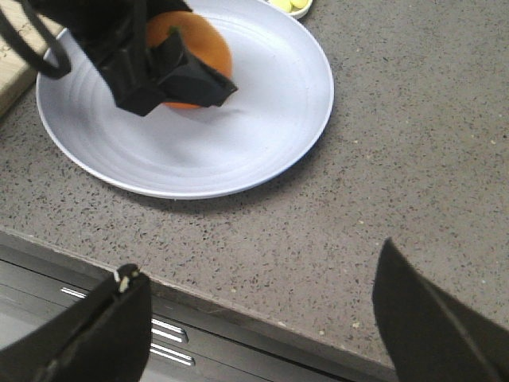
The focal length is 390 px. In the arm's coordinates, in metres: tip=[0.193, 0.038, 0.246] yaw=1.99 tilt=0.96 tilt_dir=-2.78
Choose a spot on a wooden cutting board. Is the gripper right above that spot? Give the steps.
Wooden cutting board: at (17, 75)
Going straight down, the gripper lands at: (244, 369)
Gap right in the picture ≈ -0.183 m
Gap up in the picture ≈ 0.210 m
Picture right, in the arm's axes = (cos(yaw), sin(yaw)) = (cos(1.99), sin(1.99)) = (-0.407, 0.913)
Picture up, in the arm's axes = (-sin(yaw), cos(yaw)) = (-0.913, -0.407)
Move = gap right × picture right + gap up × picture up = -0.183 × (-0.407, 0.913) + 0.210 × (-0.913, -0.407) = (-0.117, -0.253) m
Goal = tip + move = (0.193, 0.038) + (-0.117, -0.253) = (0.076, -0.215) m
Length of the move = √((-0.117)² + (-0.253)²) = 0.279 m
Lined up (within 0.02 m)? 0.279 ≥ 0.02, so no
